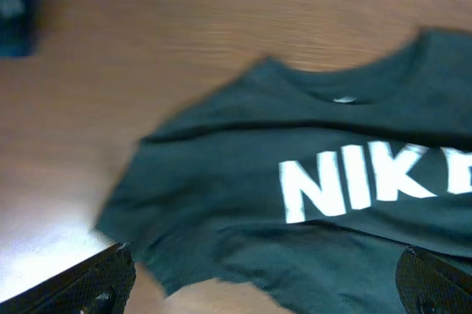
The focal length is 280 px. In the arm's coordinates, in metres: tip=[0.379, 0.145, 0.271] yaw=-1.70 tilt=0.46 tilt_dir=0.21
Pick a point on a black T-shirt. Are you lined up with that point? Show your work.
Black T-shirt: at (322, 169)
Where the gripper would land: (300, 182)
Gap right in the image ~ 0.029 m
Gap up in the image ~ 0.017 m
Image right, in the arm's axes = (cos(yaw), sin(yaw)) = (cos(-1.70), sin(-1.70)) = (-0.129, -0.992)
Image up, in the arm's axes = (-sin(yaw), cos(yaw)) = (0.992, -0.129)
Move = gap right * image right + gap up * image up = 0.029 * (-0.129, -0.992) + 0.017 * (0.992, -0.129) = (0.013, -0.031) m
New position = tip + move = (0.379, 0.145) + (0.013, -0.031) = (0.392, 0.114) m
Length of the move = sqrt(0.013**2 + (-0.031)**2) = 0.034 m
Lined up (within 0.02 m)? 0.034 >= 0.02, so no
